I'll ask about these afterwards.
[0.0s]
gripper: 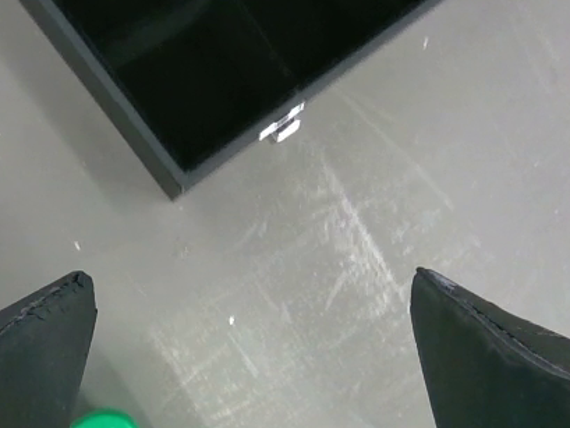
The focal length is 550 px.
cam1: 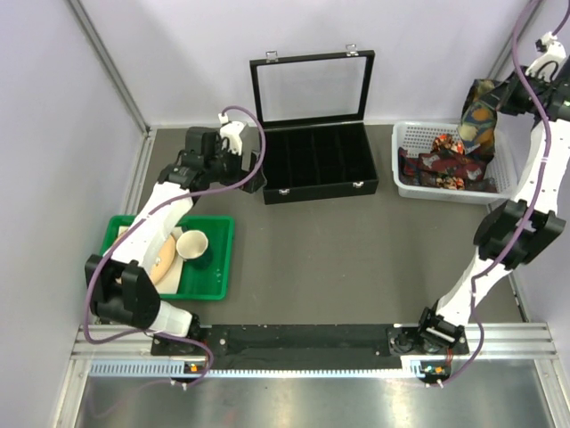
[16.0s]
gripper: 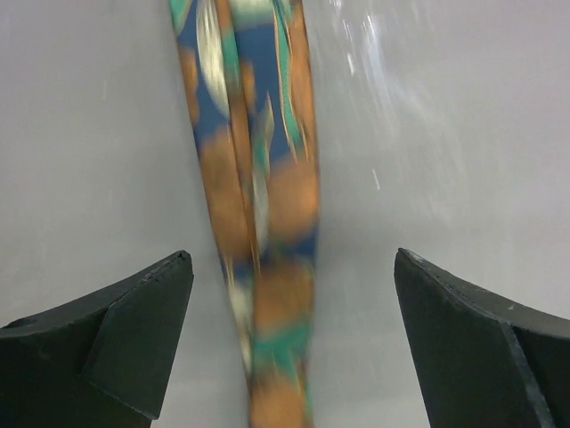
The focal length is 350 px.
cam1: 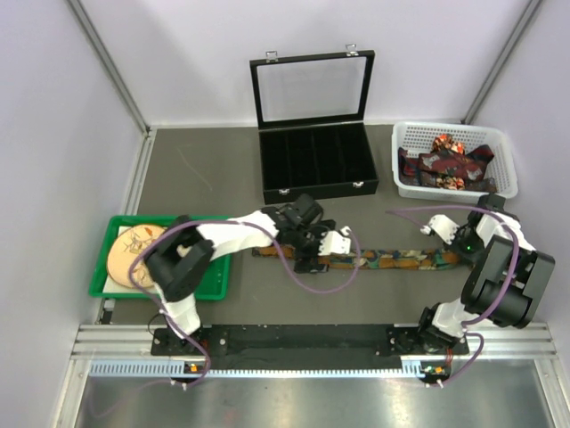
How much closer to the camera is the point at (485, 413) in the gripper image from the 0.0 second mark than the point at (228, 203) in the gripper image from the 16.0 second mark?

0.066 meters.

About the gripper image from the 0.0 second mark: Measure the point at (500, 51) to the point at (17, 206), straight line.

0.354 meters.

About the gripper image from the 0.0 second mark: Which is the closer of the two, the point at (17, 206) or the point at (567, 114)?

The point at (17, 206).

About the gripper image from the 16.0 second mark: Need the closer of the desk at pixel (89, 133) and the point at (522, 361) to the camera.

The point at (522, 361).

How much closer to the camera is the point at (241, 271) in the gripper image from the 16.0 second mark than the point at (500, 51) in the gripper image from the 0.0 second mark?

0.234 meters.

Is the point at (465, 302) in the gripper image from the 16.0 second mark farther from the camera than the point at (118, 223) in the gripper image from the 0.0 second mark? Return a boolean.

False

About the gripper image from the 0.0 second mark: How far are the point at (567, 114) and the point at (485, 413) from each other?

0.384 meters.

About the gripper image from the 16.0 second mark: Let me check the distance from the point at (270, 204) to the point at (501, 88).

0.117 meters.

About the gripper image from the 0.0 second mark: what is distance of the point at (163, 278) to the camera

0.338 meters.

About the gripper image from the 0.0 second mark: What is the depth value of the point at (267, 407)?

0.351 meters.

